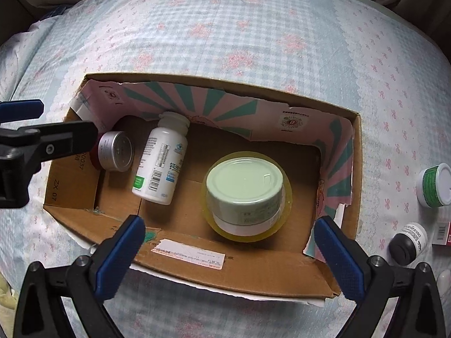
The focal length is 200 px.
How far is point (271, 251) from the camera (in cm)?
20.7
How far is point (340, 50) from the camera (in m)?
0.282
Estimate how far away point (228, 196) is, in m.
0.161
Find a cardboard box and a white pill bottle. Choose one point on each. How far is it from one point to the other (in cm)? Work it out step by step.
Cardboard box: at (90, 202), depth ≈ 22.7 cm
White pill bottle: at (163, 154), depth ≈ 21.2 cm
Gap in the image plane ≈ 13.6 cm
Depth gap = 22.7 − 21.2 = 1.5 cm
Distance = √(gap in the image plane² + depth gap²) = √(13.6² + 1.5²) = 13.7 cm
